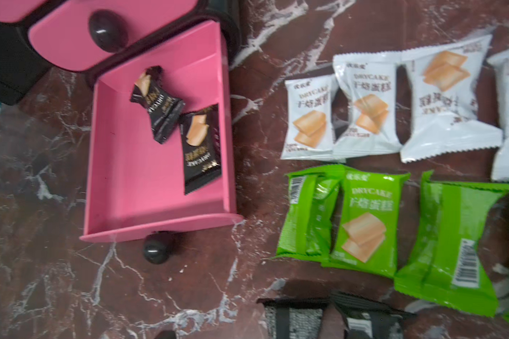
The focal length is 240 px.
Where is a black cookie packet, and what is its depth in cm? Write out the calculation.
Pixel: (200, 132)
Edge pixels: (198, 110), (204, 185)
Span in the image = √((204 - 198)² + (185 - 110)²) = 75 px
Physical span ≈ 7.4 cm
Distance from the camera = focal length · physical span / span in the image = 240 · 7.4 / 75 = 23.7 cm
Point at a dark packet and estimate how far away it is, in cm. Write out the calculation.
Pixel: (164, 107)
Edge pixels: (139, 76), (173, 127)
Span in the image = √((173 - 139)² + (127 - 76)²) = 61 px
Physical span ≈ 6.6 cm
Distance from the camera = focal length · physical span / span in the image = 240 · 6.6 / 61 = 26.0 cm
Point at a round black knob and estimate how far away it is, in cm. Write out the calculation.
Pixel: (106, 29)
Edge pixels: (91, 36), (124, 25)
Span in the image = √((124 - 91)² + (36 - 25)²) = 35 px
Physical span ≈ 2.9 cm
Distance from the camera = focal length · physical span / span in the image = 240 · 2.9 / 35 = 19.9 cm
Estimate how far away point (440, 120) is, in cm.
16.5
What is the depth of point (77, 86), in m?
0.396
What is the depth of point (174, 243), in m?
0.255
